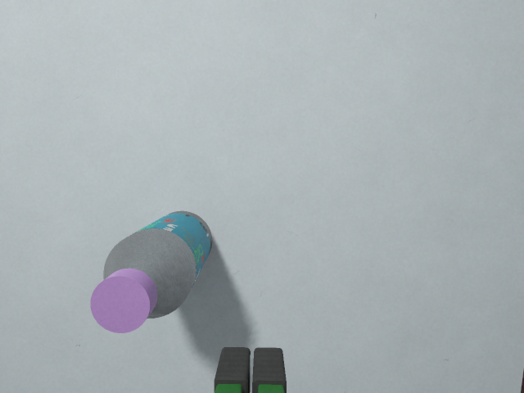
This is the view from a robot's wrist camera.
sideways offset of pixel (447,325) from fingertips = 185 mm to the right.
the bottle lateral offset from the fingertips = 59 mm to the left.
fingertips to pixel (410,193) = 267 mm.
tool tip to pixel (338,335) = 257 mm.
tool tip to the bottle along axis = 90 mm.
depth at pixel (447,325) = 329 mm.
